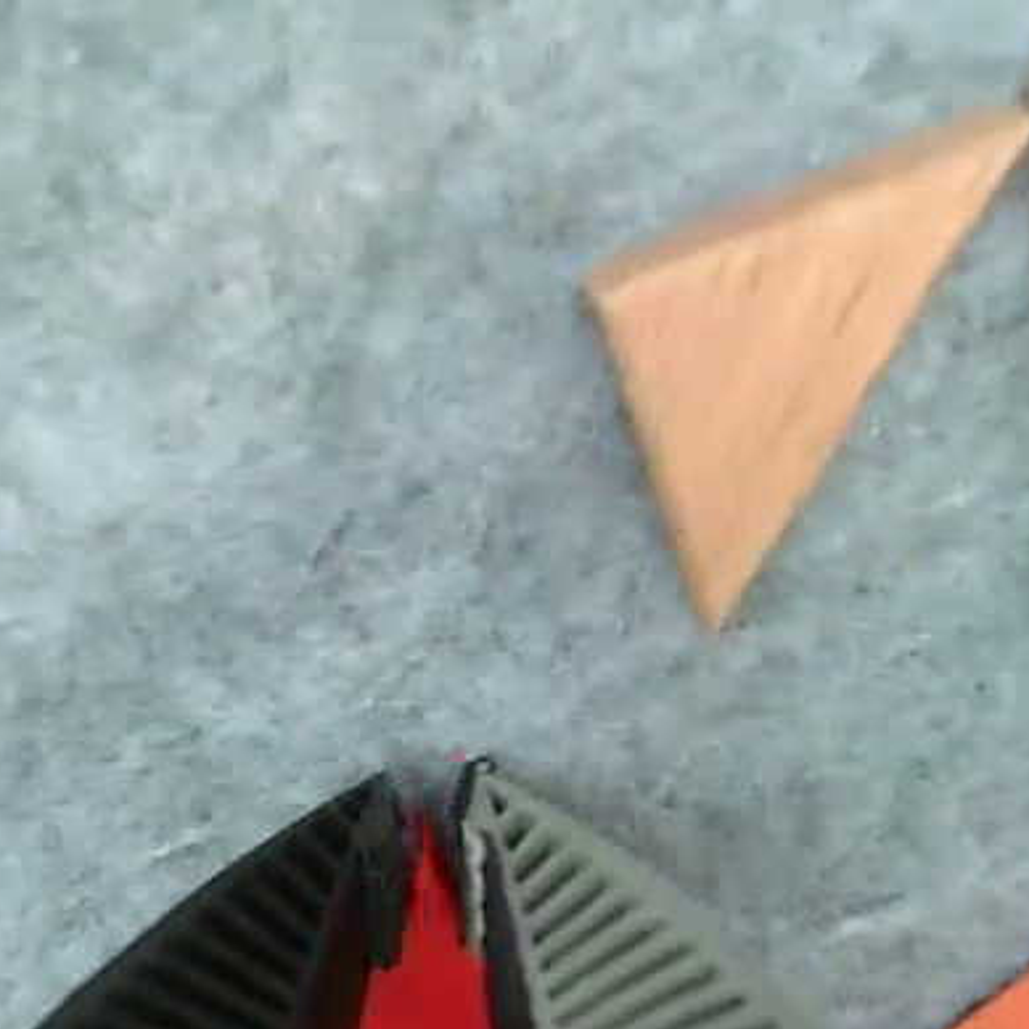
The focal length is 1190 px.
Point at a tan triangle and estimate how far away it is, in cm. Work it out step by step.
Position in the image: (757, 324)
Endpoints: (661, 241), (875, 373)
Size in the image = √((875 - 661)² + (373 - 241)²) = 251 px
Real size ≈ 2.0 cm
Depth = focal length × real size / size in the image = 1190 × 2.0 / 251 = 9.5 cm
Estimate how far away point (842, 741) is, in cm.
12.6
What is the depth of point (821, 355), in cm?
9.4
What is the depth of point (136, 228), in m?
0.094
